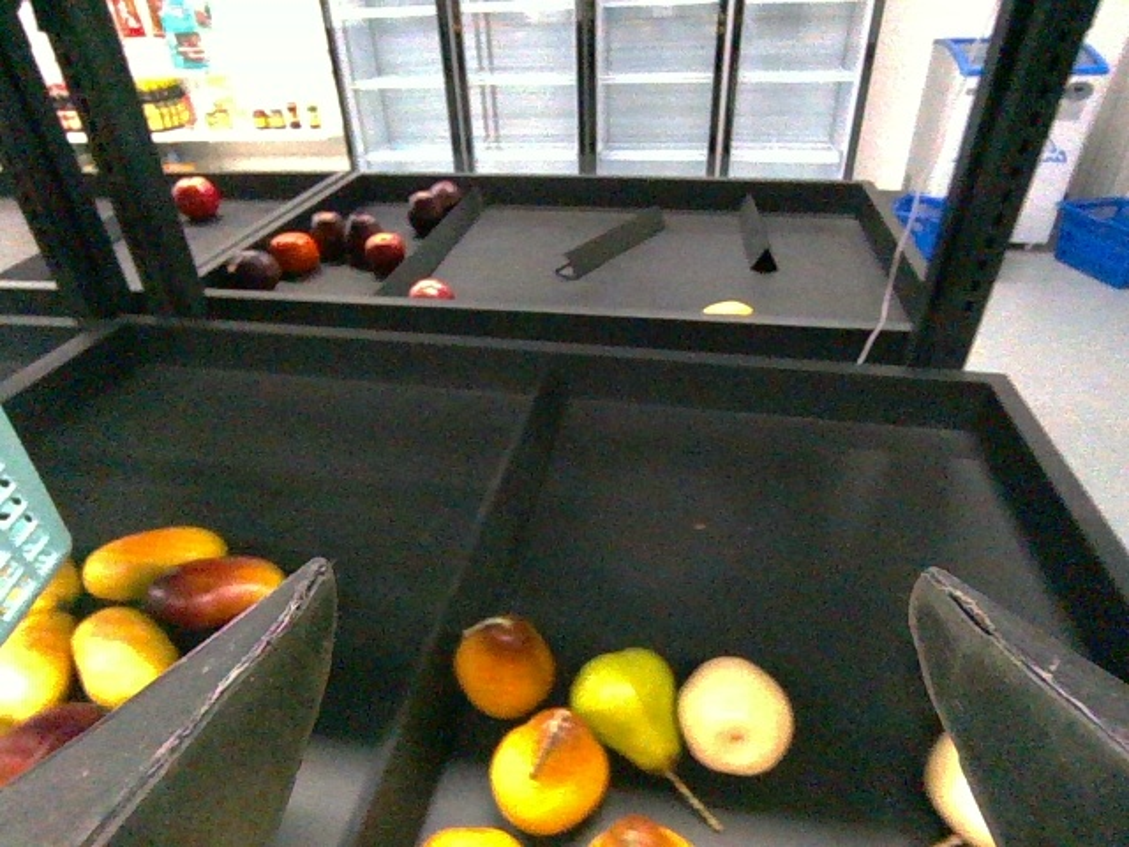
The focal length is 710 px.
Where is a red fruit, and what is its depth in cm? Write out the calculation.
Position in the image: (385, 247)
Endpoints: (369, 266), (400, 235)
Apparent size = sqrt((400 - 369)^2 + (266 - 235)^2) = 44 px
Real size ≈ 8.3 cm
Depth = focal length * real size / apparent size = 710 * 8.3 / 44 = 133.9 cm
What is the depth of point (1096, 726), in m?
0.069
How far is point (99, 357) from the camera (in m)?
0.979
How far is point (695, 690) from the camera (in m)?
0.515
